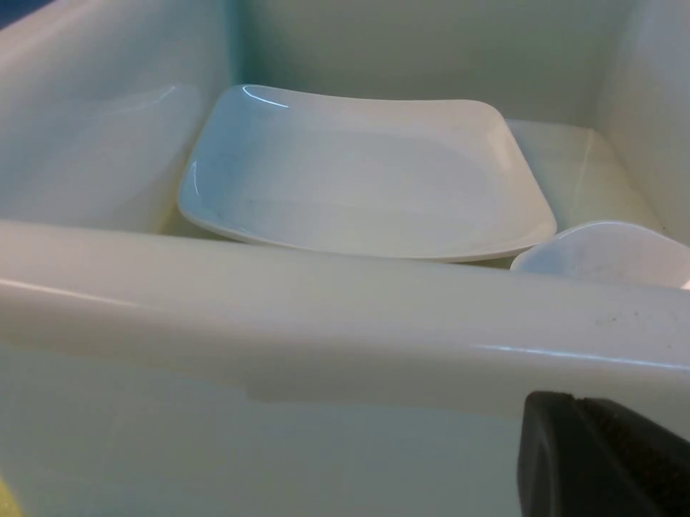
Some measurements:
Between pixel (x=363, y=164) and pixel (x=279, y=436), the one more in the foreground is pixel (x=279, y=436).
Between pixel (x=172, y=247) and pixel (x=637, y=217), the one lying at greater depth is pixel (x=637, y=217).
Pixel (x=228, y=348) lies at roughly 12.4 centimeters from the camera.
